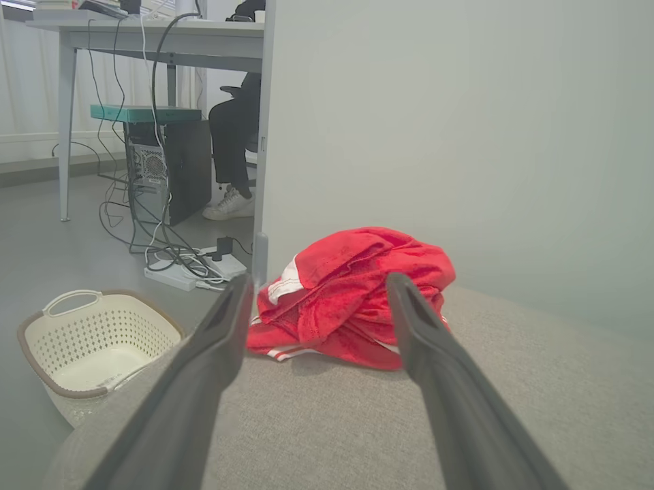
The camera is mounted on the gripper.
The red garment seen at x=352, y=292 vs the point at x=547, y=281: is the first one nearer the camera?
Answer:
Yes
